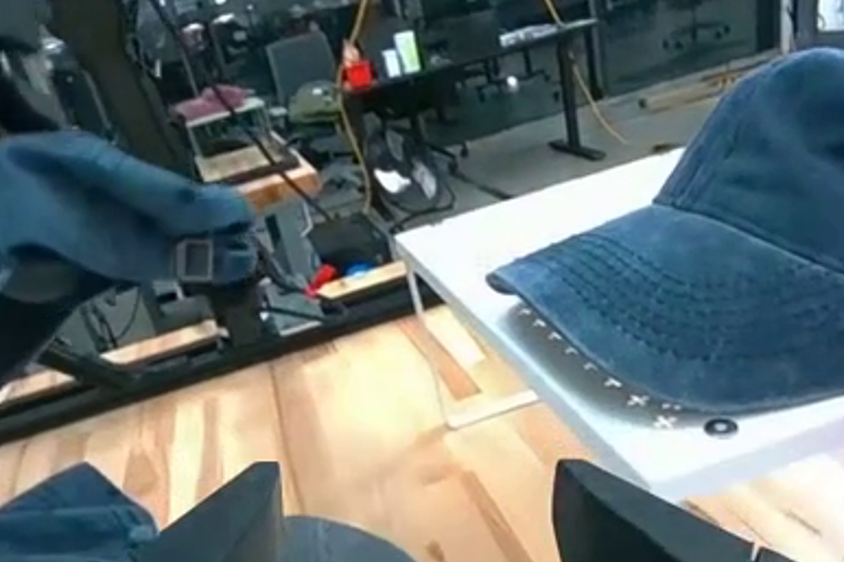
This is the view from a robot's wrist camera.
To move the blue hat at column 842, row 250 toward the middle of the image, do I slide it right or left?
Left

Suppose the picture were reflected as in a mirror. Where would the gripper sit relative to the blue hat, left or right?
Right

